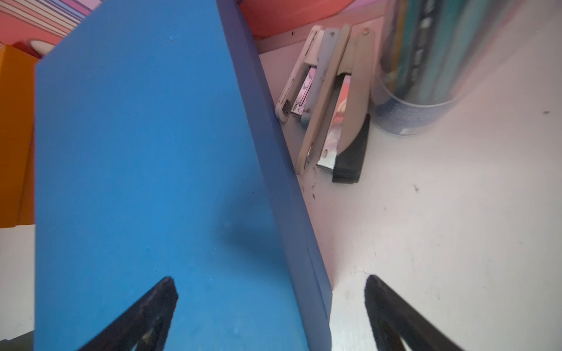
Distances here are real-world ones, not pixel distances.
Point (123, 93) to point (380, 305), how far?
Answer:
22.9 cm
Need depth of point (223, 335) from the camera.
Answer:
12.0 cm
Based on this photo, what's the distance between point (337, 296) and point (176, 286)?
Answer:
15.4 cm
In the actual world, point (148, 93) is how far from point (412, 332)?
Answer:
20.7 cm
